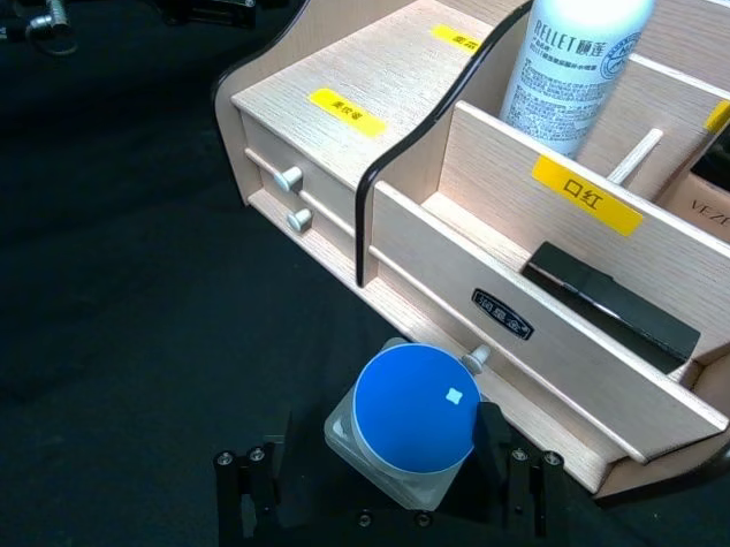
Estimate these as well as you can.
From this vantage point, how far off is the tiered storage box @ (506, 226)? about 24.1 centimetres
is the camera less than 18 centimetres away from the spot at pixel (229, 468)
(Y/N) Y
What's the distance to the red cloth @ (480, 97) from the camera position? The camera can't see the red cloth from here.
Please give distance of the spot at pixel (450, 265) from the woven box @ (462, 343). This image doesn't seem to have a woven box in it.
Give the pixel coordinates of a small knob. (477, 358)
